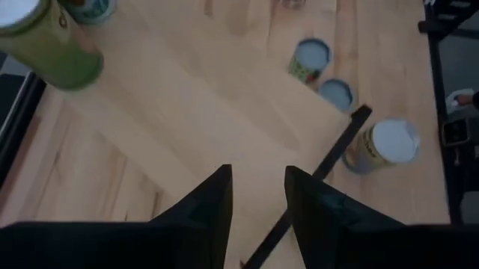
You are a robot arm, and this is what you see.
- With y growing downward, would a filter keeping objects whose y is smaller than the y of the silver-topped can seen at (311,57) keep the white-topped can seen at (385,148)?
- No
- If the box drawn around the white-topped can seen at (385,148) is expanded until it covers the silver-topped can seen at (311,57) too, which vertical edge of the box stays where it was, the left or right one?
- Right
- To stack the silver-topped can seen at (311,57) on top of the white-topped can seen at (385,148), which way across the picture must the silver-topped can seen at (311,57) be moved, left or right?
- Right
